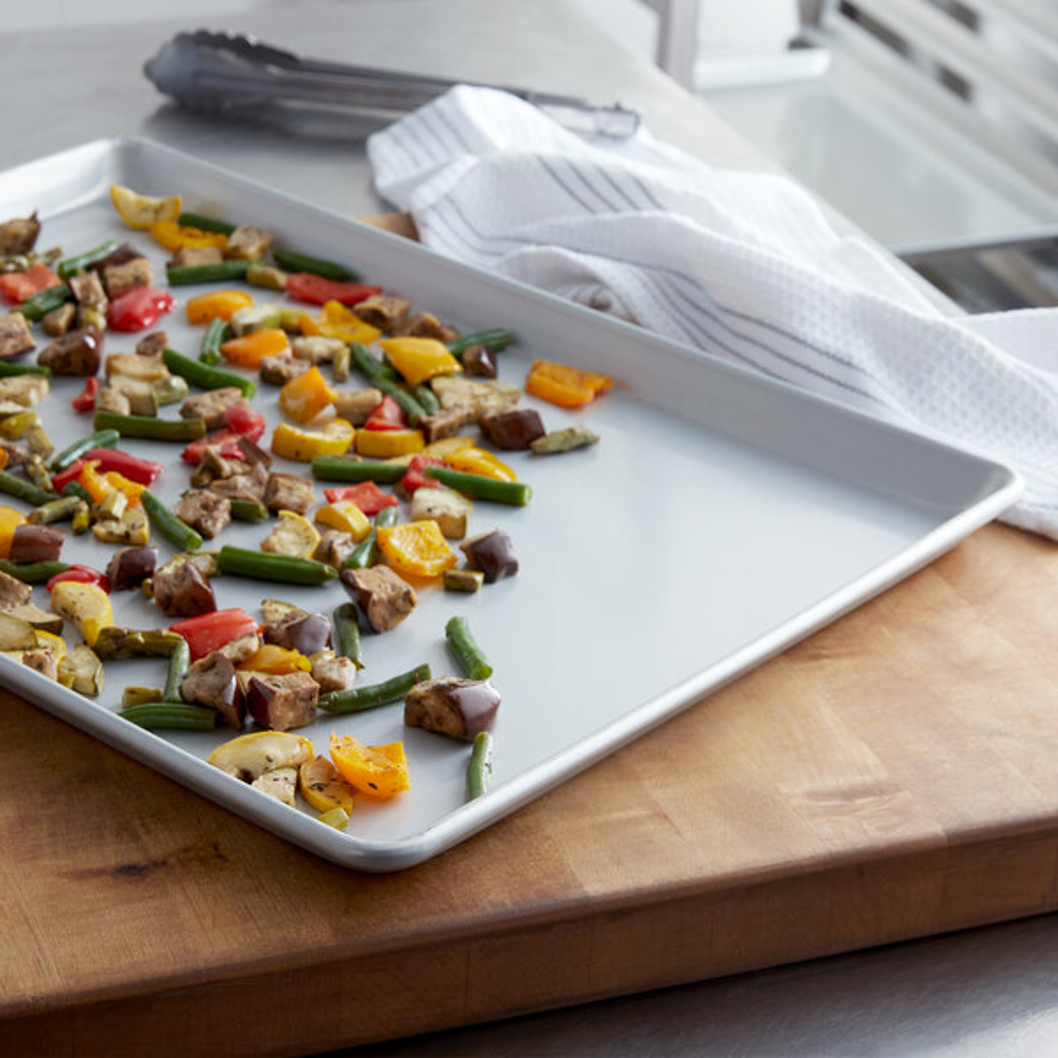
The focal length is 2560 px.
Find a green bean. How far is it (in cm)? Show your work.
Position in the image: (272, 566)
Opposite edges: (217, 559), (335, 575)
Size in the image = sqrt((335 - 217)**2 + (575 - 559)**2) = 119 px
True size ~ 5.0 cm
Depth = focal length * true size / size in the image = 2560 * 5.0 / 119 = 107.6 cm
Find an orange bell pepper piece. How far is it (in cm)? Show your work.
Position in the image: (565, 383)
Opposite edges: (526, 379), (607, 388)
Size in the image = sqrt((607 - 526)**2 + (388 - 379)**2) = 81 px
True size ~ 3.9 cm
Depth = focal length * true size / size in the image = 2560 * 3.9 / 81 = 123.3 cm
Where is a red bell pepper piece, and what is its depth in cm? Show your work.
Position in the image: (327, 290)
Opposite edges: (286, 286), (379, 293)
Size in the image = sqrt((379 - 286)**2 + (293 - 286)**2) = 93 px
True size ~ 4.8 cm
Depth = focal length * true size / size in the image = 2560 * 4.8 / 93 = 132.1 cm
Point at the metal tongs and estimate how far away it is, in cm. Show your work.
Position in the image: (328, 87)
Opposite edges: (145, 66), (639, 122)
Size in the image = sqrt((639 - 145)**2 + (122 - 66)**2) = 497 px
True size ~ 30.4 cm
Depth = focal length * true size / size in the image = 2560 * 30.4 / 497 = 156.6 cm
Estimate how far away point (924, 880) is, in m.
0.95
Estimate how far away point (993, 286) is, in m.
2.10
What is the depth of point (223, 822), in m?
0.93
